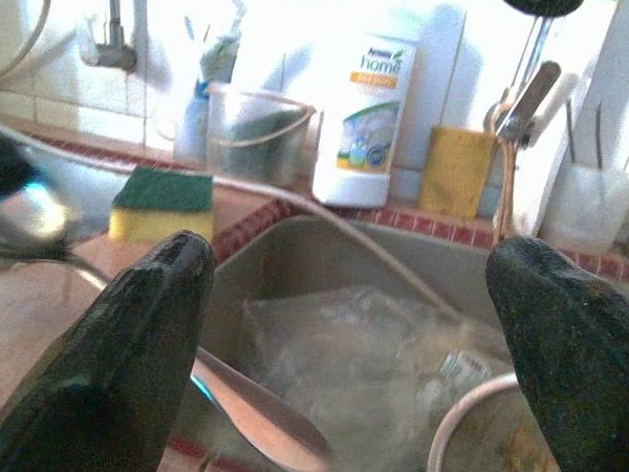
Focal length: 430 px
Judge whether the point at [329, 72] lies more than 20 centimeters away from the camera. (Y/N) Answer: Y
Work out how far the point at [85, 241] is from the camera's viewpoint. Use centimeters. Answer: About 27.8 centimeters
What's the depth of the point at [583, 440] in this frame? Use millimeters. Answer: About 69 millimeters
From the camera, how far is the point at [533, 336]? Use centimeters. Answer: About 8.2 centimeters
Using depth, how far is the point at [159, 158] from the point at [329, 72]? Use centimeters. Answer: About 24.2 centimeters
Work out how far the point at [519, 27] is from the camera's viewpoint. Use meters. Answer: About 0.420 meters
